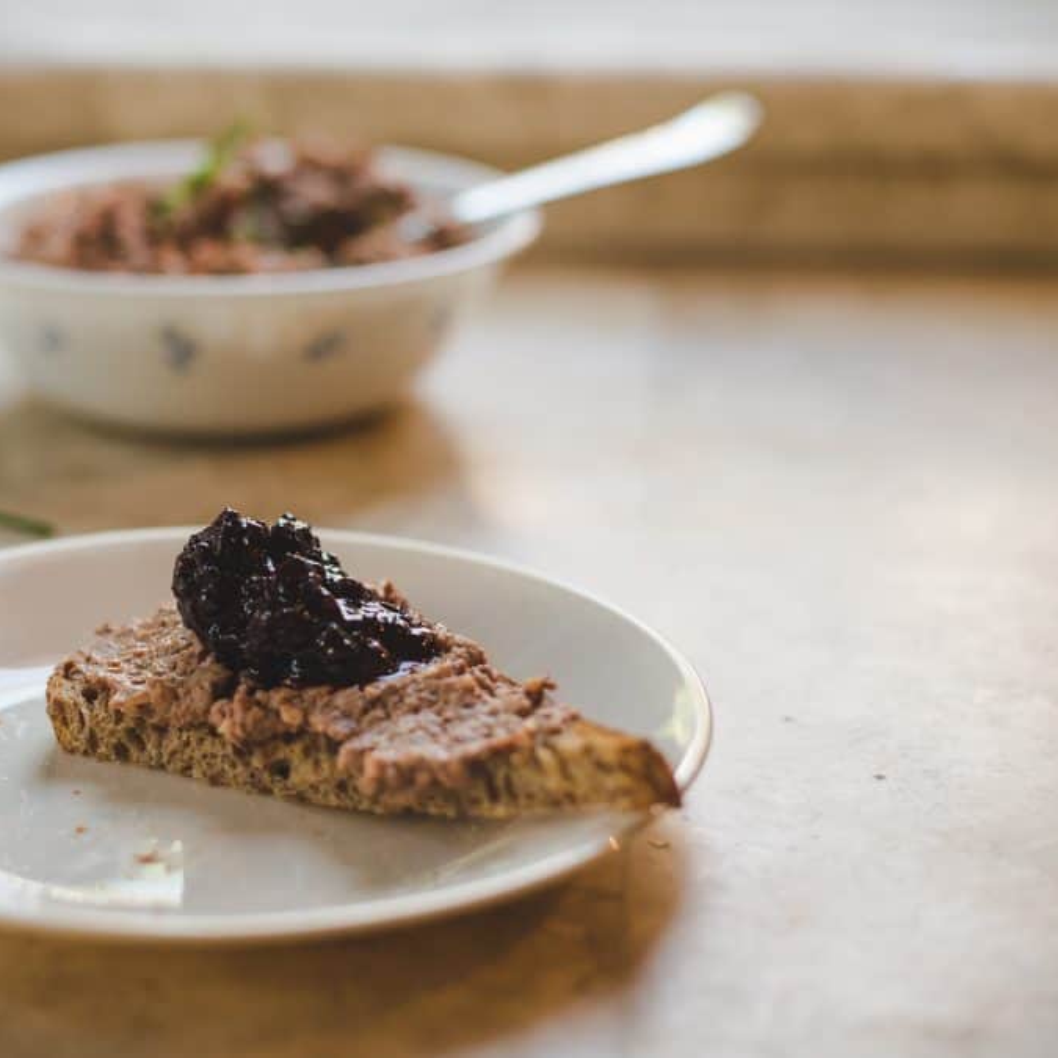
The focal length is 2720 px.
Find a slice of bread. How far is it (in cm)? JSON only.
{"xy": [350, 731], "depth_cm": 50.0}
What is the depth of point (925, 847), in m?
0.51
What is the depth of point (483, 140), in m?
0.93
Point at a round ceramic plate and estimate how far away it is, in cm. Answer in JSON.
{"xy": [141, 847], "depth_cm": 49.6}
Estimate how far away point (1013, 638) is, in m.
0.59
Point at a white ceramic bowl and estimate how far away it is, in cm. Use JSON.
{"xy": [206, 318], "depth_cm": 68.1}
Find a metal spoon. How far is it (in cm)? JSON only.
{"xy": [608, 163], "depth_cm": 75.5}
